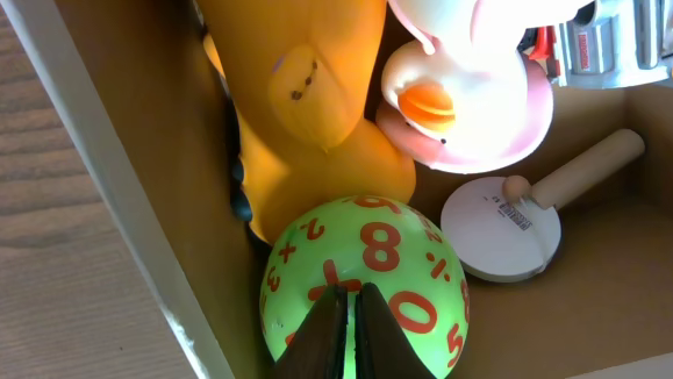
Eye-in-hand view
(1) Filling the blank in 'the wooden handle is to the ___ of the green ball', which word makes it true, left or right?
Solution: Right.
(2) Which way would a fan aimed from the wooden handle at the green ball push the air, left or right as seen by the camera?
Solution: Left.
(3) If detections are sorted by top-left-origin y in ascending order, which comes first, the wooden handle or the green ball?
Solution: The wooden handle.
(4) Reading the photo row by row from the top, which of the yellow toy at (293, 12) or the wooden handle would you reach first?
Solution: The yellow toy.
(5) Someone says the green ball is farther from the camera than the wooden handle. Are they right?
Solution: No.
